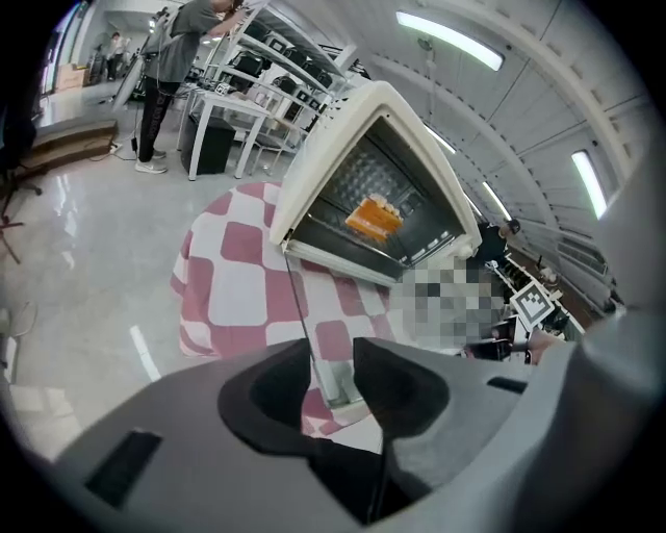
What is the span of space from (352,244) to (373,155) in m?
0.276

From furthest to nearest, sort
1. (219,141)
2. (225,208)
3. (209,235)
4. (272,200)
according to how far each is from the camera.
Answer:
(219,141) → (272,200) → (225,208) → (209,235)

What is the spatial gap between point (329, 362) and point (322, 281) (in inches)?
5.49

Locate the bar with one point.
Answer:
[335,377]

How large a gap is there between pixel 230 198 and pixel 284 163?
2663mm

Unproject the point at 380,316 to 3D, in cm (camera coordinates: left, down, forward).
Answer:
(-11.2, 12.2, 33.3)

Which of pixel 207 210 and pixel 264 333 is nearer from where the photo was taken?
pixel 264 333

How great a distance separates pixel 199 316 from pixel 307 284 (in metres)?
0.165

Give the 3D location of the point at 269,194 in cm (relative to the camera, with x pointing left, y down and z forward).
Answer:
(14.9, -16.7, 34.5)

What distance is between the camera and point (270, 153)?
2272 mm

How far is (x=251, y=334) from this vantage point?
0.165m

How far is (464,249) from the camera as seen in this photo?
30.4 centimetres

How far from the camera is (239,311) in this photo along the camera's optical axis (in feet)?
0.564

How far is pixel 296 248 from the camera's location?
0.264 meters

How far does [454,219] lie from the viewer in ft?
0.903

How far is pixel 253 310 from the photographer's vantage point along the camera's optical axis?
0.601 ft

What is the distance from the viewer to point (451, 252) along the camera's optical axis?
1.043 ft

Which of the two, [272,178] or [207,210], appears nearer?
[207,210]
